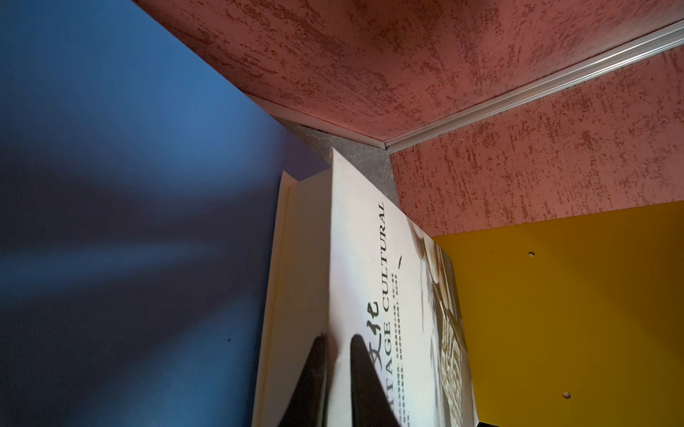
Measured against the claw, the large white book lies right.
